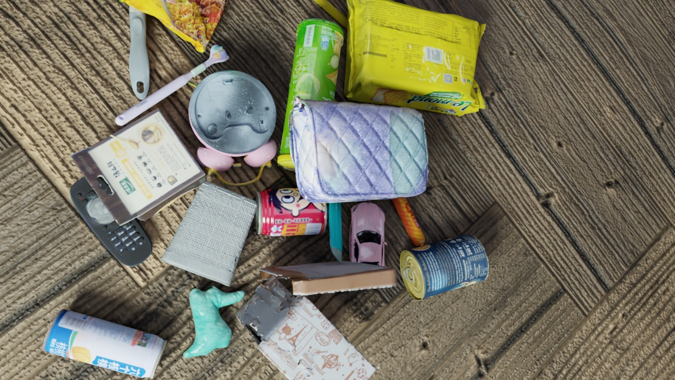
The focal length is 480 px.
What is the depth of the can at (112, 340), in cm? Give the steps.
Edge pixels: (49, 329), (160, 359)
Actual span ~ 14.5 cm
Apparent span = sqrt((160 - 49)**2 + (359 - 329)**2) = 115 px
Depth = focal length * actual span / apparent span = 480 * 14.5 / 115 = 60.5 cm
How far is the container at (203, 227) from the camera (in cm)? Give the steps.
Edge pixels: (226, 188), (195, 274)
Actual span ~ 12.1 cm
Apparent span = sqrt((226 - 195)**2 + (274 - 188)**2) = 91 px
Depth = focal length * actual span / apparent span = 480 * 12.1 / 91 = 63.8 cm
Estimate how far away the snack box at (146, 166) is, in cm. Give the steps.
Edge pixels: (97, 195), (180, 140)
Actual span ~ 13.3 cm
Apparent span = sqrt((180 - 97)**2 + (195 - 140)**2) = 100 px
Depth = focal length * actual span / apparent span = 480 * 13.3 / 100 = 63.8 cm
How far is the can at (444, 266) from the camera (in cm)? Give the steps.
Edge pixels: (401, 278), (485, 253)
Actual span ~ 13.1 cm
Apparent span = sqrt((485 - 401)**2 + (278 - 253)**2) = 88 px
Depth = focal length * actual span / apparent span = 480 * 13.1 / 88 = 71.5 cm
